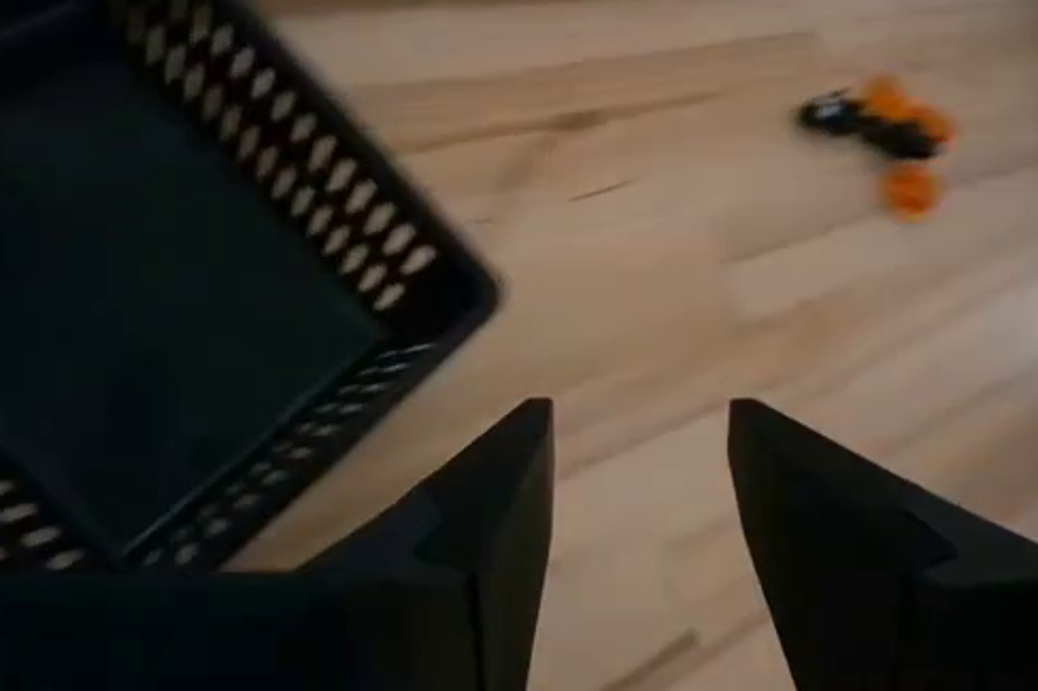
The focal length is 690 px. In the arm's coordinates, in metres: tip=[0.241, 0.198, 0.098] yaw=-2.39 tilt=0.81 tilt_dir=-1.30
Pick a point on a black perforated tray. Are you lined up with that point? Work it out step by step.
Black perforated tray: pixel (158, 290)
Spot straight below the gripper: (468, 492)
Error right in the picture: about -0.086 m
Error up in the picture: about 0.046 m
Picture right, in the arm's axes = (cos(yaw), sin(yaw)) = (cos(-2.39), sin(-2.39)) = (-0.731, -0.683)
Picture up, in the arm's axes = (-sin(yaw), cos(yaw)) = (0.683, -0.731)
Move = error right * picture right + error up * picture up = -0.086 * (-0.731, -0.683) + 0.046 * (0.683, -0.731) = (0.094, 0.025) m
Goal = tip + move = (0.241, 0.198) + (0.094, 0.025) = (0.335, 0.223) m
Distance to move = sqrt(0.094^2 + 0.025^2) = 0.097 m
Lined up (within 0.02 m)? 0.097 >= 0.02, so no
